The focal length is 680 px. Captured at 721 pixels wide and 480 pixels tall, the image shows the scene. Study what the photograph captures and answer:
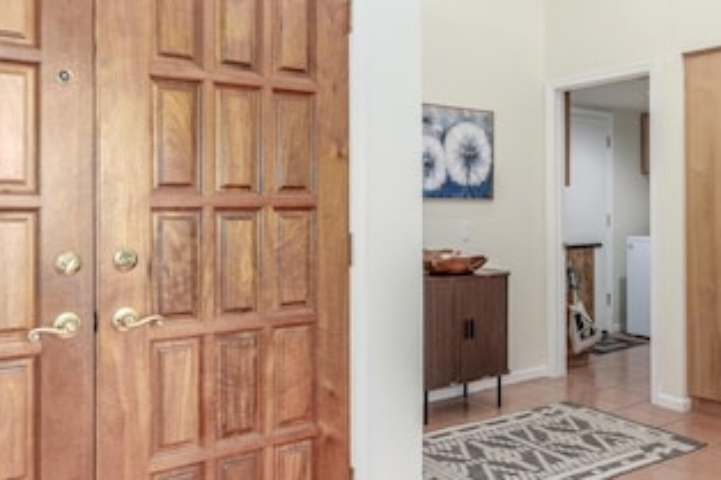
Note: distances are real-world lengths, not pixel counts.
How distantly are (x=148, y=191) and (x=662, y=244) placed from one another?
3457mm

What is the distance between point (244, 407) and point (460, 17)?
3.19 meters

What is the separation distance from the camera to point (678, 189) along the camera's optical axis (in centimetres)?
417

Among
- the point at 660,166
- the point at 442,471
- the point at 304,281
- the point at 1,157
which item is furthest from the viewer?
the point at 660,166

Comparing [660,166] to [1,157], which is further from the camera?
[660,166]

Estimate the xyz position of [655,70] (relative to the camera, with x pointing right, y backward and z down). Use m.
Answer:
(1.88, -4.19, -1.09)

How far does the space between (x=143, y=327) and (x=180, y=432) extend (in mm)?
325

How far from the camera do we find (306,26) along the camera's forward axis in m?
2.08

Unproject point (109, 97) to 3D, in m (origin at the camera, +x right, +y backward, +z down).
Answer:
(-0.66, -1.78, -0.38)

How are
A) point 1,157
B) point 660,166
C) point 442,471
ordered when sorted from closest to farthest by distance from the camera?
point 1,157, point 442,471, point 660,166

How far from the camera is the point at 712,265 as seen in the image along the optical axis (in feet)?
13.2

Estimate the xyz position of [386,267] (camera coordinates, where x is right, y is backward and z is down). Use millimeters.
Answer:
(91, -2294, 86)

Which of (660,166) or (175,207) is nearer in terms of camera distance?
(175,207)

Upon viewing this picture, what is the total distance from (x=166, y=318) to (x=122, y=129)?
1.75 feet

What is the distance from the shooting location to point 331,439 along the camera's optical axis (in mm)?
2236

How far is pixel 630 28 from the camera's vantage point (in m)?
4.29

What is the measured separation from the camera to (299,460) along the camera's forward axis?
219 cm

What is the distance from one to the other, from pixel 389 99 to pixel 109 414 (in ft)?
4.16

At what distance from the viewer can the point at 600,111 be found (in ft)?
20.7

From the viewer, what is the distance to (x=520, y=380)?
15.8ft

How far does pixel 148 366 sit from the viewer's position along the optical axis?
1.89 m

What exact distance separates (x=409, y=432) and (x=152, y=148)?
51.2 inches

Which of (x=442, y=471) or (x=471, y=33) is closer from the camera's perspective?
(x=442, y=471)
